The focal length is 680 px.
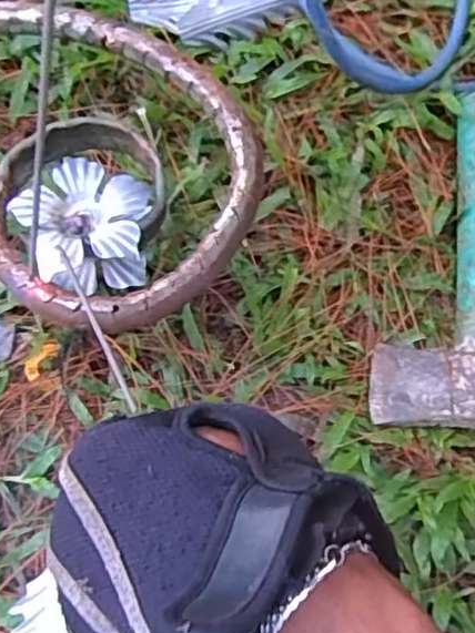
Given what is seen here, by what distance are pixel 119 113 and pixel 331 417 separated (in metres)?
0.274

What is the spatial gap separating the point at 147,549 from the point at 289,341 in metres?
0.280

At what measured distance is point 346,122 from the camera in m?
0.556

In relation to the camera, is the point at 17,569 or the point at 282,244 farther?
the point at 282,244

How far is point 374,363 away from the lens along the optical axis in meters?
0.477

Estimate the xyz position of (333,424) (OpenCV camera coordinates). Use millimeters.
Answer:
(65, 73, 454)

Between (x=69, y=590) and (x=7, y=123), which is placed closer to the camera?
(x=69, y=590)

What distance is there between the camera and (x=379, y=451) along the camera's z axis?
45.7cm

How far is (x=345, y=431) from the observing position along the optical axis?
0.451 metres

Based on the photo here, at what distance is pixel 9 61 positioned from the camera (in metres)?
0.547

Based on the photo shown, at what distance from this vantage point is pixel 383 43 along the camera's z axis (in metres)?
0.580

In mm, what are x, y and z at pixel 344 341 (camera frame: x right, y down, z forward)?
(76, 19, 484)

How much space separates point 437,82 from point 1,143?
0.343 meters

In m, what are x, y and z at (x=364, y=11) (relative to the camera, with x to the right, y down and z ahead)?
(0.106, -0.253, 0.591)

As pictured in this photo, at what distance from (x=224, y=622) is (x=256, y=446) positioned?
0.066 meters

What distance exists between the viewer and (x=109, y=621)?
0.676 feet

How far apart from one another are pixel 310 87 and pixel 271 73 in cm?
3.3

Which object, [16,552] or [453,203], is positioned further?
[453,203]

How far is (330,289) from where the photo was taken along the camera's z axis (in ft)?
1.614

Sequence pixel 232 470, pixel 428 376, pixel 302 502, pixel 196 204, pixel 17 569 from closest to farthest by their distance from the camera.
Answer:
pixel 302 502 < pixel 232 470 < pixel 17 569 < pixel 428 376 < pixel 196 204

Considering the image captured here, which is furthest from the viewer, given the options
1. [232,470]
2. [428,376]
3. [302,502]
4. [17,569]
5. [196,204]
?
[196,204]

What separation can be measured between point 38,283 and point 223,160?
0.191m

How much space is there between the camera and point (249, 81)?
1.843 feet
